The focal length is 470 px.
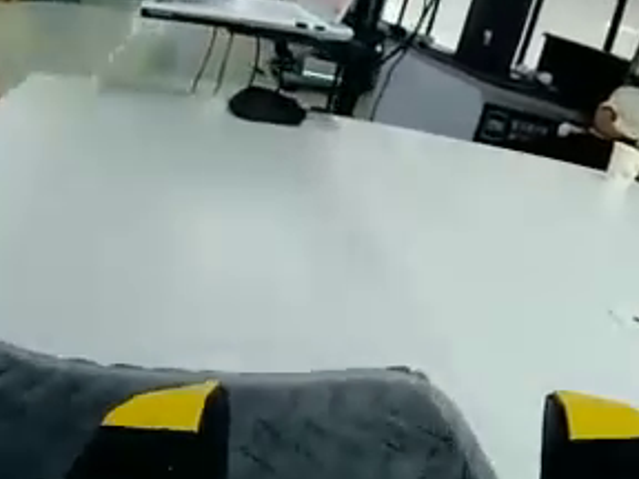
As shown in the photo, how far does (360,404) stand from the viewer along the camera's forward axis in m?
0.217

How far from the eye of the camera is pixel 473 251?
0.425m

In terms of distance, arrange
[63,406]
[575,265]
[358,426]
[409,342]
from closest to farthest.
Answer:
[63,406] → [358,426] → [409,342] → [575,265]

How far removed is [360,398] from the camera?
8.67 inches

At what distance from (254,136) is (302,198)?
16.4 centimetres

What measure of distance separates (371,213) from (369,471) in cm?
29.0

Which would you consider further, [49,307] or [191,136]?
[191,136]

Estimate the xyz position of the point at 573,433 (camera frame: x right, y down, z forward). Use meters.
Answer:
(0.050, 0.042, 0.081)

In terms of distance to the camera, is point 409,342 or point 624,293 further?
point 624,293

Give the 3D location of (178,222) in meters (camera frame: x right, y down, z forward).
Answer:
(-0.105, -0.011, 0.340)

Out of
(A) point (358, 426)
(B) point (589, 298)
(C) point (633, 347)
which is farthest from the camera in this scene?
(B) point (589, 298)

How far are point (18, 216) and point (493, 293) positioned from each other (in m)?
0.370

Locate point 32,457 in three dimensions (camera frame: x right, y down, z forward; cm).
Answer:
(-11.6, 9.0, 14.8)

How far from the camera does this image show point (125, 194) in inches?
13.98

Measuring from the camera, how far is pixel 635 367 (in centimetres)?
30.3

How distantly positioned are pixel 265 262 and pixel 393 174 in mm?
288

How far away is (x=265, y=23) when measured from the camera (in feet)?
1.862

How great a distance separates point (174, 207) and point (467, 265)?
9.96 inches

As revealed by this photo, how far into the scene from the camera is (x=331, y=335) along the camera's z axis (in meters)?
0.276

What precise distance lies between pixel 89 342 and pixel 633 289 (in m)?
0.509

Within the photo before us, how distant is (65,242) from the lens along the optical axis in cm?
27.8

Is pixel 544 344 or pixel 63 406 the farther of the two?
pixel 544 344

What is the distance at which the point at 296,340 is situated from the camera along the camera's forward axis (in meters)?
0.265
